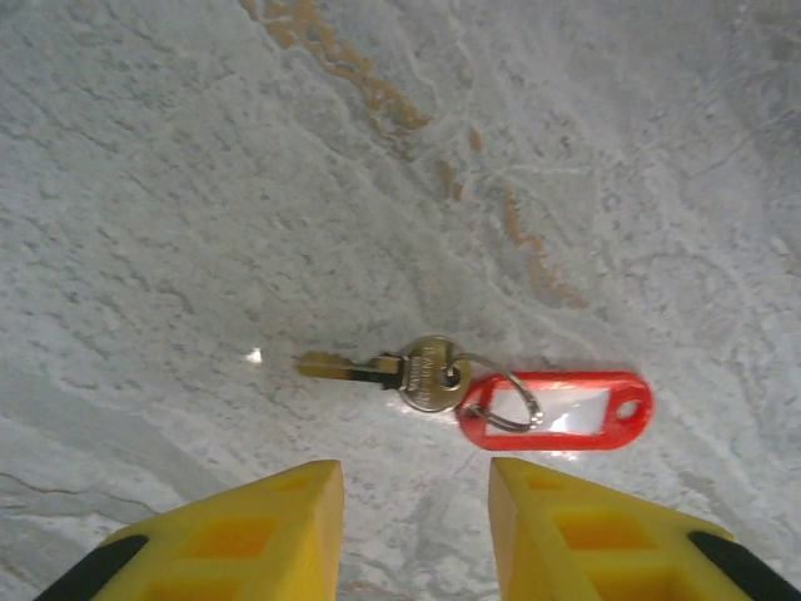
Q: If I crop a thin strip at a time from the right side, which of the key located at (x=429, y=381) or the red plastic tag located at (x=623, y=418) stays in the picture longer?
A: The key.
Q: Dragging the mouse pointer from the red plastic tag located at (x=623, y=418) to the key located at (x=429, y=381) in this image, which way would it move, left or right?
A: Left.
